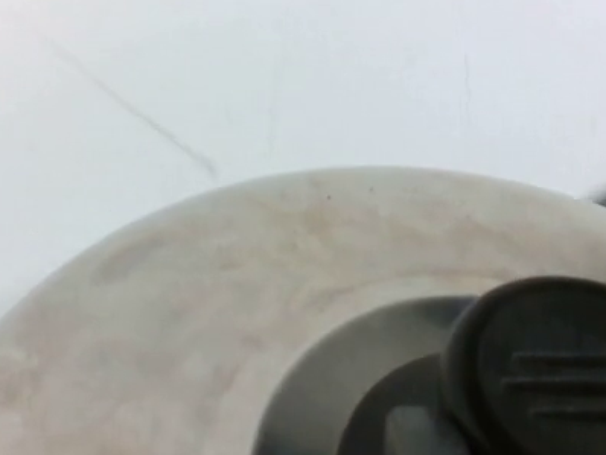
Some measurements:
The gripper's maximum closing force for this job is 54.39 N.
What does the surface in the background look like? It is a plain white surface with a few faint marks on it.
Distance of pixel (271, 437) from camera < 4 in? No
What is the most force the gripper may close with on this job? The gripper may close with at most 54.39 N.
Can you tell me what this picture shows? It is a close-up of a large, round-edged, mottled beige object with a grey curved piece and a black rounded part in front of it, against a white background.
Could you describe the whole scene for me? A pale beige object with a curved edge and blotchy markings fills much of the lower part of the view, set against white. In front of it, toward the lower right, are a grey curved piece and a dark rounded part with raised ridges. The picture is rather blurry, and a thin grey streak marks the white area at the upper left.
Please give distance of pixel (538, 356) from pixel (271, 437). (in inches) A rough figure will do. Just the number. 2
